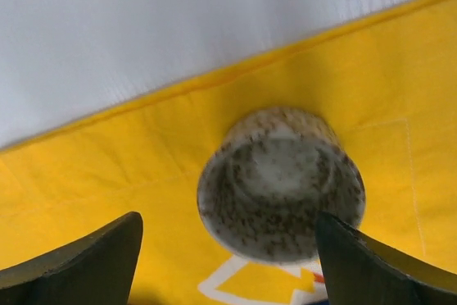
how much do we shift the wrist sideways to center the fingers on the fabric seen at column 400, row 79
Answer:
Right by 76 mm
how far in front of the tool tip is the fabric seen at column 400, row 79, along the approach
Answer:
40 mm
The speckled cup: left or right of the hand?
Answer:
Right
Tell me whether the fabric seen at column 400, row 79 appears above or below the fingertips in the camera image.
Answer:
Above
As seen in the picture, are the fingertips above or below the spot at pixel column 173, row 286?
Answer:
Above
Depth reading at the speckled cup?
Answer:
164 mm
